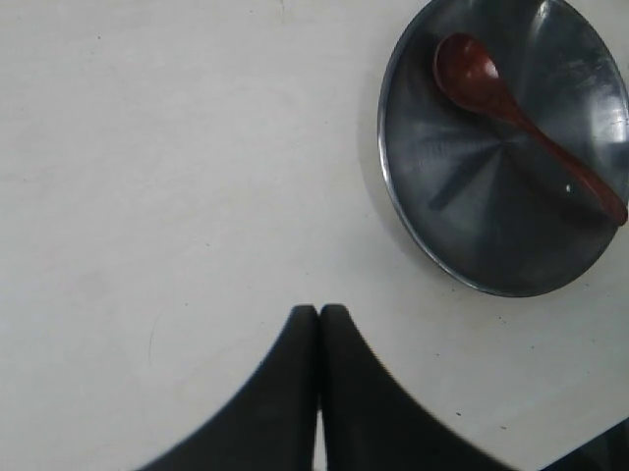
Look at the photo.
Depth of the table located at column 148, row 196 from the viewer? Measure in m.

~0.242 meters

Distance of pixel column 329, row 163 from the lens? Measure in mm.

~279 millimeters

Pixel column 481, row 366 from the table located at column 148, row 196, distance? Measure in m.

~0.226 meters

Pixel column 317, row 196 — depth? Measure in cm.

~27.5 centimeters

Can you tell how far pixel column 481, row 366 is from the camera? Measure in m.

~0.309 meters

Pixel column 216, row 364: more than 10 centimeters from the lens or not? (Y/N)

Y

